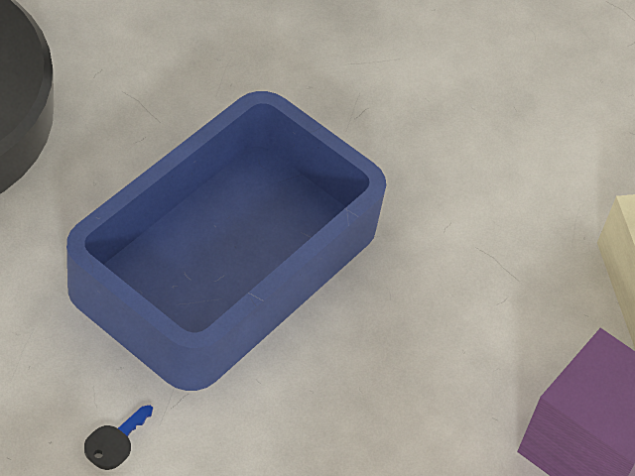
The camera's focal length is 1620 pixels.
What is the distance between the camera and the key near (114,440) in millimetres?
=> 692 mm
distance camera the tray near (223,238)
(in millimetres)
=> 763 mm
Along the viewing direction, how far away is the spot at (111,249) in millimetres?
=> 743 mm
